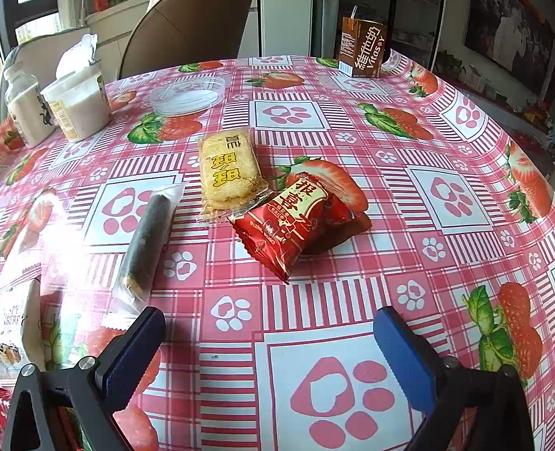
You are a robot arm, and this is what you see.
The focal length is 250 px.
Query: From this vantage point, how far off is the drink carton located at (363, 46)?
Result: Around 300 mm.
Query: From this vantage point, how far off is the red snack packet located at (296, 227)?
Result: Around 119 mm.
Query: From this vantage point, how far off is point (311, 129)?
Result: Around 223 mm.
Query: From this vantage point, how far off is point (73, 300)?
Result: Around 110 mm.
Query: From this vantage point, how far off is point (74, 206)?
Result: Around 157 mm.
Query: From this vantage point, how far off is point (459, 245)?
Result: Around 145 mm.
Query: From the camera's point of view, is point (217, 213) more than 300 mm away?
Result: Nope
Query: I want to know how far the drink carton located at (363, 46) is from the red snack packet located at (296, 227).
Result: Roughly 361 mm in a straight line.
